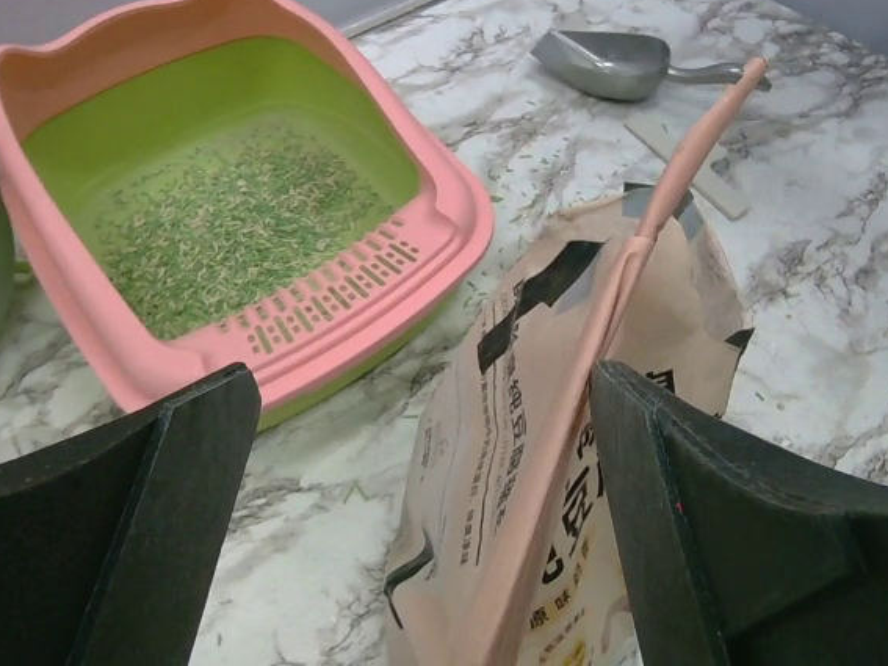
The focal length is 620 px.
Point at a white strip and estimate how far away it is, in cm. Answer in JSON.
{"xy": [395, 11], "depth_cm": 73.0}
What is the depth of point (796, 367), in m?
0.450
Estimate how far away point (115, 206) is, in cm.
54.9
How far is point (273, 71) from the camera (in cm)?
58.4
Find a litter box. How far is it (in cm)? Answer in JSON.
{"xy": [224, 195], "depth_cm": 52.9}
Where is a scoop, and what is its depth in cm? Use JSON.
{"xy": [614, 66], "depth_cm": 60.6}
